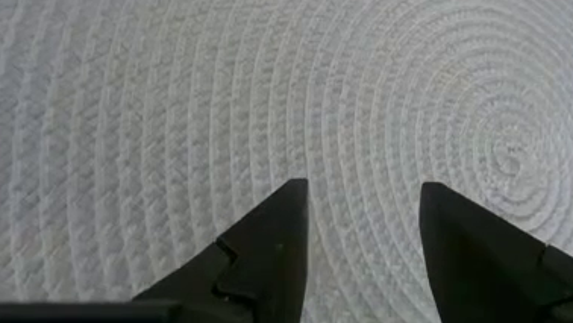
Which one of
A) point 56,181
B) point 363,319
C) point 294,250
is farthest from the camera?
point 363,319

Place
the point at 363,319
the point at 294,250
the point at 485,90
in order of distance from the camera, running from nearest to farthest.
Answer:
the point at 294,250
the point at 363,319
the point at 485,90

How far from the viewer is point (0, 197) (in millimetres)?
113

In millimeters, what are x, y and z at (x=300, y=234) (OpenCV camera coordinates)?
(3, 13, 89)

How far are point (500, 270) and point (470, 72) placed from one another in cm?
11.8

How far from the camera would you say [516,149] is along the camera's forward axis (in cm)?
17.2

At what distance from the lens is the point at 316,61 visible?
0.15m

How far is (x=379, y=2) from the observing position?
16.0cm

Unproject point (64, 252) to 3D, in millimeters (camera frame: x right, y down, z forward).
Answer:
(-49, 20, 115)

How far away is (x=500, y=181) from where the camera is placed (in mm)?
166

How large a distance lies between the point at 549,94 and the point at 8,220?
7.19 inches

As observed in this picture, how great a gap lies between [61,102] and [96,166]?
17 mm

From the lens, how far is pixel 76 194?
11.8 centimetres

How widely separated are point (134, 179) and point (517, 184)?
127mm

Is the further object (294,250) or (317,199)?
(317,199)

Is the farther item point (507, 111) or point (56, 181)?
point (507, 111)

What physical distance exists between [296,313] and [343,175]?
0.195 feet

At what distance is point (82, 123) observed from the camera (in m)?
0.12

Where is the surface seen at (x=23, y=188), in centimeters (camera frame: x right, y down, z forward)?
(-5.8, 0.6, 11.5)

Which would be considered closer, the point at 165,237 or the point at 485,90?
the point at 165,237

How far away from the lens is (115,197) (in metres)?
0.12

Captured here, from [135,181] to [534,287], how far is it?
0.09m

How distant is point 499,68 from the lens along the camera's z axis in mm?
176
